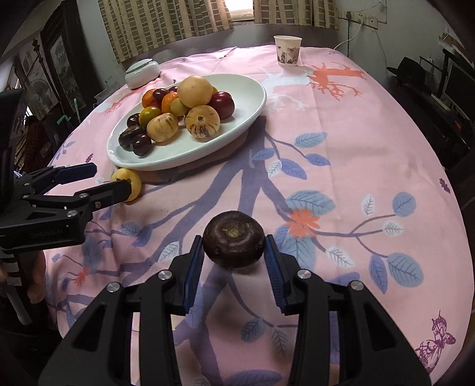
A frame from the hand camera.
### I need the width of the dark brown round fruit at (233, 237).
Close to 4.0 cm.

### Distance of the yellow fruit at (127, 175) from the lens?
Roughly 17.7 cm.

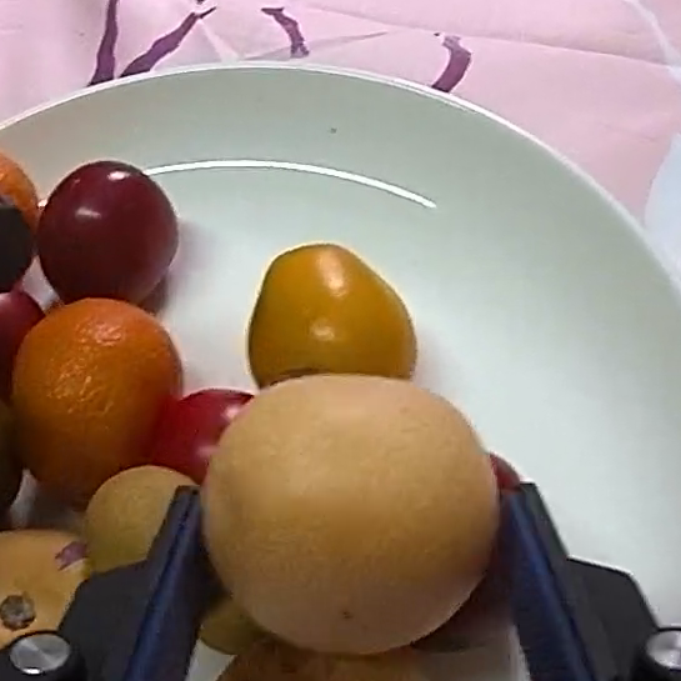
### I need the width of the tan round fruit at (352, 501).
Close to 4.1 cm.

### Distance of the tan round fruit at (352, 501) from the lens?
Roughly 9.3 cm.

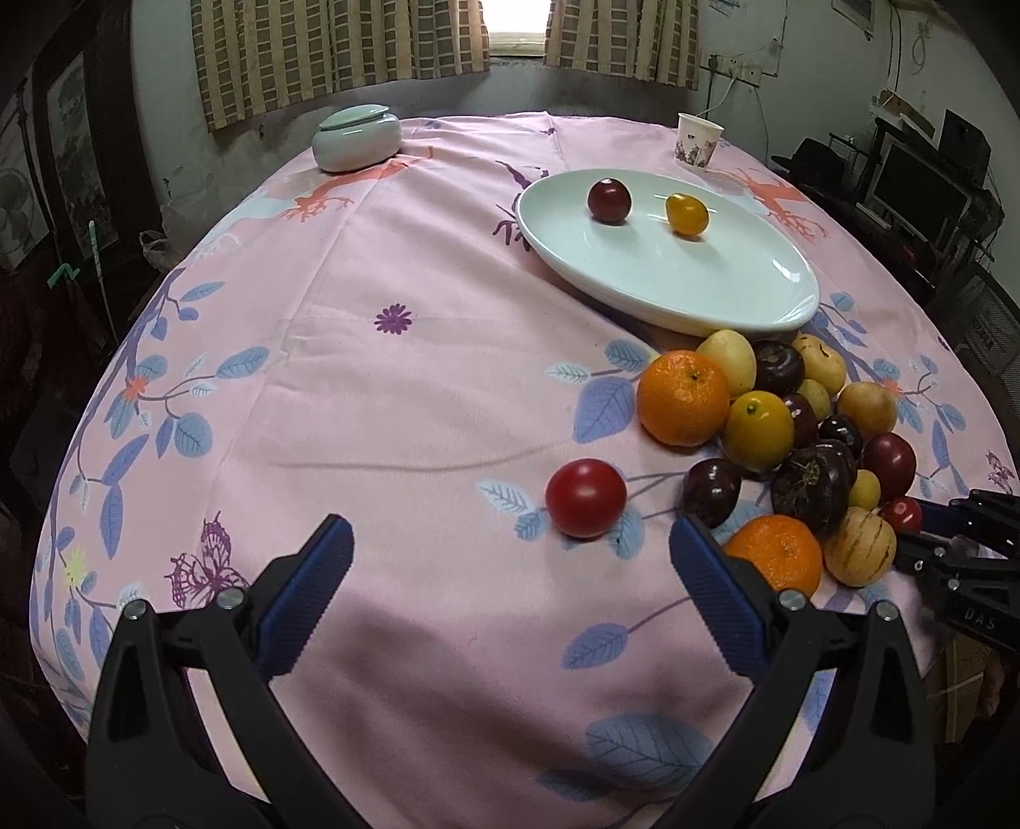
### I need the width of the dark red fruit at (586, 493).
Close to 3.2 cm.

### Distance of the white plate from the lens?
Roughly 27.5 cm.

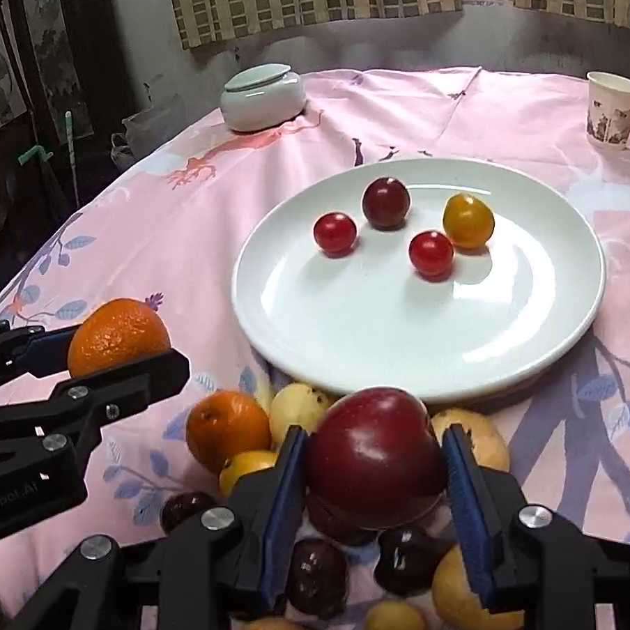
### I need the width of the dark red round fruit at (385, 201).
Close to 3.8 cm.

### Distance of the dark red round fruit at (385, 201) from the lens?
Roughly 32.8 cm.

